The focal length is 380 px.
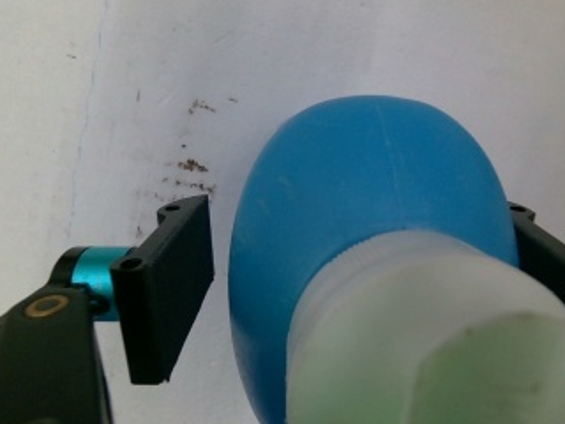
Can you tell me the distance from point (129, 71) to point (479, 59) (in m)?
0.195

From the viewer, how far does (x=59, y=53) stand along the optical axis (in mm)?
209

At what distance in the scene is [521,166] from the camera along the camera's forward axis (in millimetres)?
221

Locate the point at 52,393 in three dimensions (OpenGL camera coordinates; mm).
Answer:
(-31, -24, -52)

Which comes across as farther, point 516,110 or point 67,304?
point 516,110

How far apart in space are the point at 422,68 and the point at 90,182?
0.198 m

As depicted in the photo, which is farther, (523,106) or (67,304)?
(523,106)

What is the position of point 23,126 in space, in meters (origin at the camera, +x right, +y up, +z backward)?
(-0.141, 0.047, -0.215)

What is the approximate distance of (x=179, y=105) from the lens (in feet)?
0.700

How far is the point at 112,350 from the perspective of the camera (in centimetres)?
23.9

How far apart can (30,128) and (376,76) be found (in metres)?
0.193

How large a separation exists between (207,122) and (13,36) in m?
0.109

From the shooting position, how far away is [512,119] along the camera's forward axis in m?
0.216

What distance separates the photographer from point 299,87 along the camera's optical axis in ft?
0.696

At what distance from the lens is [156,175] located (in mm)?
220

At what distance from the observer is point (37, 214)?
0.224m

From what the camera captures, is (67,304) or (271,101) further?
(271,101)

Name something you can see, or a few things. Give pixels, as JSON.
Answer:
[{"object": "bottle", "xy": [373, 193]}]
